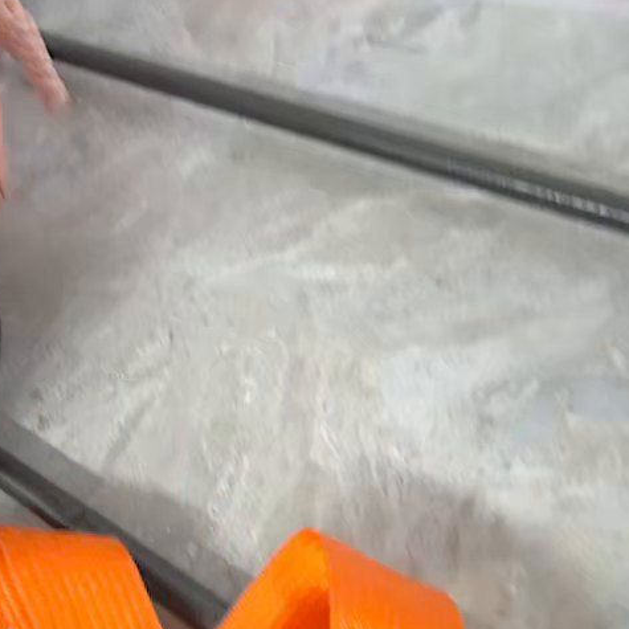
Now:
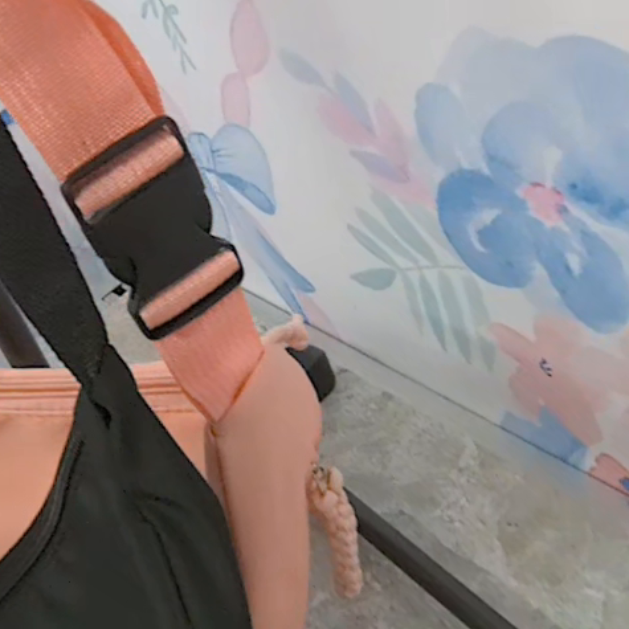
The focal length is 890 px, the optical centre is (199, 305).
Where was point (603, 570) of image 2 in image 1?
[272, 15]
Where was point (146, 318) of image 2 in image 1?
out of view
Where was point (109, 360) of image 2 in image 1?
out of view
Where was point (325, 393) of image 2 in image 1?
out of view
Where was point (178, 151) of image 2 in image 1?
out of view
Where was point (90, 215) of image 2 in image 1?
out of view
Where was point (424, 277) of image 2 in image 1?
out of view
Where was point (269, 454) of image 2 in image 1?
out of view
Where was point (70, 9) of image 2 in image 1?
out of view
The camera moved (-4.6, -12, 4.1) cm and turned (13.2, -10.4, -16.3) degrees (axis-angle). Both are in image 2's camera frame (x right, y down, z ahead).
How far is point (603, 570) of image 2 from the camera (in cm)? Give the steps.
Same point in image 1: (272, 15)
Lens distortion: small, but non-square pixels can throw off triangulation
Estimated depth ≈ 41.2 cm
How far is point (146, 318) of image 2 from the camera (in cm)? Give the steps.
Same point in image 1: out of view, so can't triangulate
Estimated depth ≈ 30.8 cm
